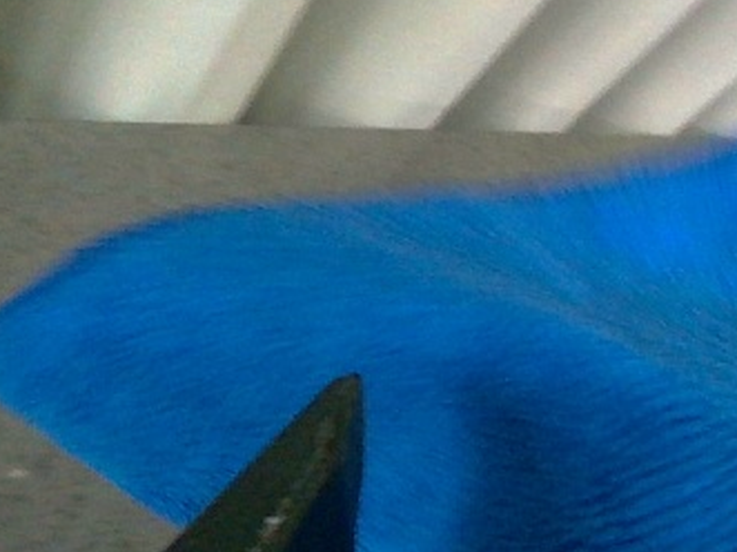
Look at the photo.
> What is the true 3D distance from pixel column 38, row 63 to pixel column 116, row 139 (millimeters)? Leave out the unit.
53
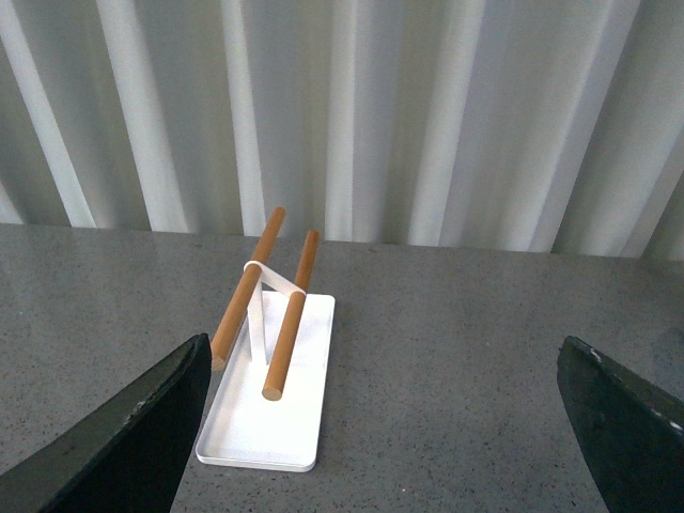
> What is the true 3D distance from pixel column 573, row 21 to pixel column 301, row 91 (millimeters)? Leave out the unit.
361
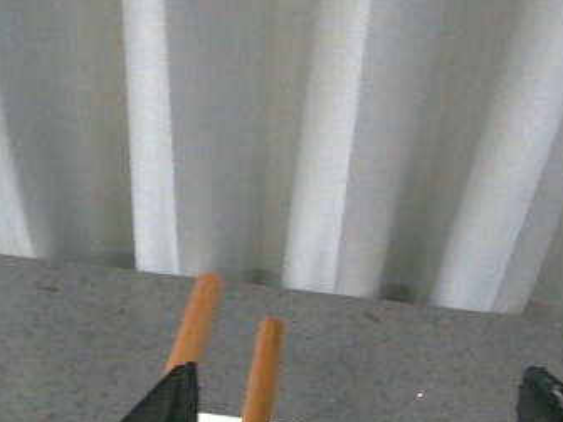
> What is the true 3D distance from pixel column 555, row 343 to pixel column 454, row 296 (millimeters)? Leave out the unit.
96
